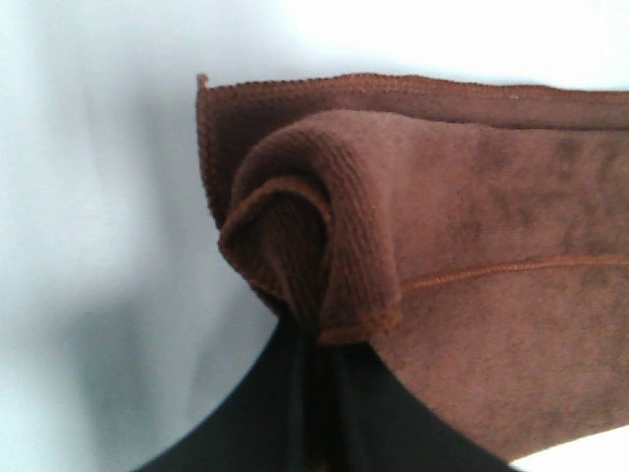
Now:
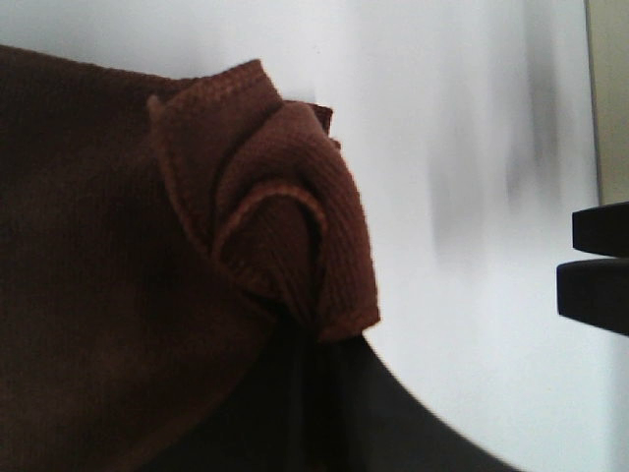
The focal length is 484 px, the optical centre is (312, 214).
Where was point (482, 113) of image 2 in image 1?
out of view
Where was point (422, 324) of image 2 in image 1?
out of view
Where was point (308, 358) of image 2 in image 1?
on the gripper
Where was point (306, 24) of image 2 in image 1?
out of view
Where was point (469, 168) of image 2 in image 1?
out of view
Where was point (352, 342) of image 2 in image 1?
on the gripper
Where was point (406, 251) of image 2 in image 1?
out of view
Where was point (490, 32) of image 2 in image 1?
out of view
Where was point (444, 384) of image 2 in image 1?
out of view
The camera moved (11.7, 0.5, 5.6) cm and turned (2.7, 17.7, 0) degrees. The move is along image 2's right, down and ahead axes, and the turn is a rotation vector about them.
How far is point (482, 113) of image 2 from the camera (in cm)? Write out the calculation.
Match in image 1: out of view, so can't triangulate
Depth ≈ 30.9 cm
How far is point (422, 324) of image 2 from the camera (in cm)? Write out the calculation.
Match in image 1: out of view, so can't triangulate
Depth ≈ 27.8 cm
